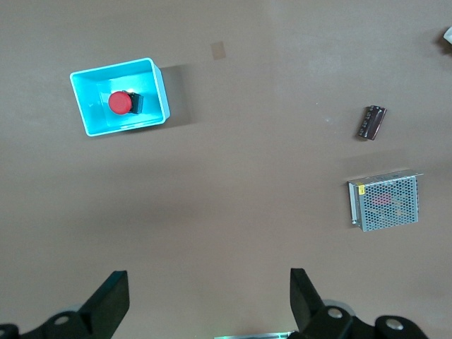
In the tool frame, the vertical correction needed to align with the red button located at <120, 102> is 0.154 m up.
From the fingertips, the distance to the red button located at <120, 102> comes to 0.381 m.
